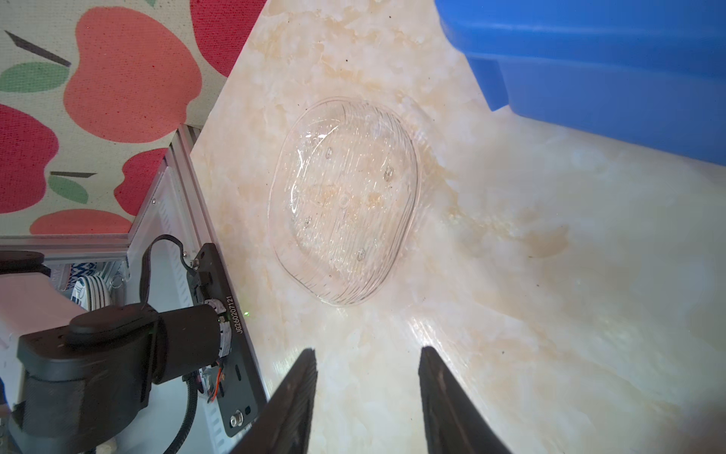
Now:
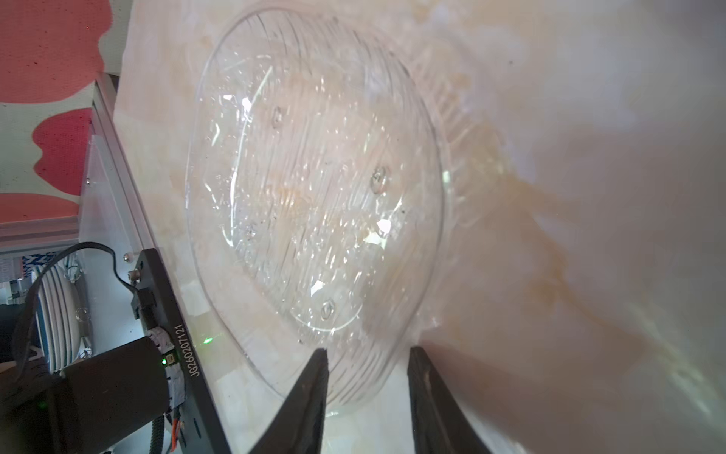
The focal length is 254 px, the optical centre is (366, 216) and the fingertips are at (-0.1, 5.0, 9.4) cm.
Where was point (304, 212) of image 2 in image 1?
[343, 199]
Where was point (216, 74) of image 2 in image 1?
[301, 129]
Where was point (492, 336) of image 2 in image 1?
[435, 241]
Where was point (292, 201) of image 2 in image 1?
[337, 194]
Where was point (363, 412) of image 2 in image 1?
[369, 308]
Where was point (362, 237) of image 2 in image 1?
[375, 205]
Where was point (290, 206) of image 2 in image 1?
[335, 197]
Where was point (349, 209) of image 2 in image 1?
[369, 191]
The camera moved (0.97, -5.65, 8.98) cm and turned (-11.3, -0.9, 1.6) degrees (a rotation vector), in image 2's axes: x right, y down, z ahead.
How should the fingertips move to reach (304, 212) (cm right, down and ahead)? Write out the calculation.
Match in image 1: (343, 199)
Lens distortion: small
Without the rotation = (343, 199) rotated by (11.3, 0.9, -1.6) degrees = (345, 148)
Shift in y = 148 - 212 = -64 px
Pixels from centre = 148 - 216 = -68 px
Depth = (focal length * move down - pixels from centre * move ahead) / shift = (254 * (-5.65) - (-68) * 8.98) / (-64) = (-1435.1 - (-610.64)) / (-64) = -824.46 / (-64) = 12.9 cm
Right of the camera = (x - centre x) * depth / focal length = (304 - 366) * 12.9 / 254 = -3.1 cm
Down from the camera = (y - centre y) * depth / focal length = (212 - 216) * 12.9 / 254 = -0.2 cm
From the fingertips = (right, down, depth) - fingertips = (-3.1, -0.2, 12.9) - (-0.1, 5.0, 9.4) = (-3.0, -5.2, 3.5) cm
Would closing now pinch that exact spot? no
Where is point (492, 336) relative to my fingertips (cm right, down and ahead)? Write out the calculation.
Match in image 1: (435, 241)
Lens distortion: small
Without the rotation = (435, 241) rotated by (11.3, 0.9, -1.6) degrees = (439, 189)
Shift in y = 189 - 336 = -147 px
Pixels from centre = 189 - 216 = -27 px
Depth = (focal length * move down - pixels from centre * move ahead) / shift = (254 * (-5.65) - (-27) * 8.98) / (-147) = (-1435.1 - (-242.46)) / (-147) = -1192.64 / (-147) = 8.1 cm
Right of the camera: about 4.0 cm
Down from the camera: about 3.6 cm
From the fingertips = (right, down, depth) - fingertips = (4.0, 3.6, 8.1) - (-0.1, 5.0, 9.4) = (4.1, -1.4, -1.3) cm
Would closing now pinch that exact spot? no
